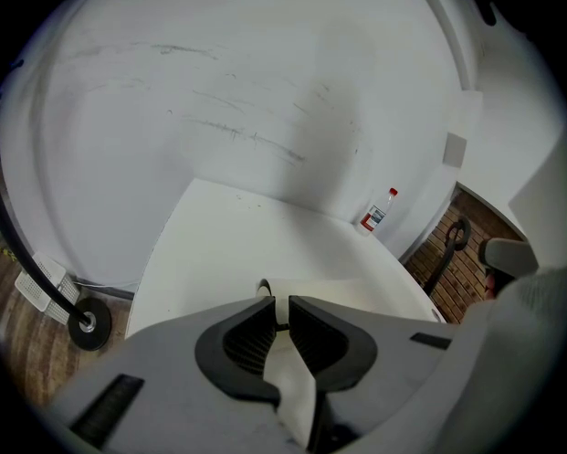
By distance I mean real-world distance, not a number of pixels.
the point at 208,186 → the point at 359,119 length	0.495 meters.
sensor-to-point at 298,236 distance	0.311 meters.
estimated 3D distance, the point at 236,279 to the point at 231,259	0.032 meters.
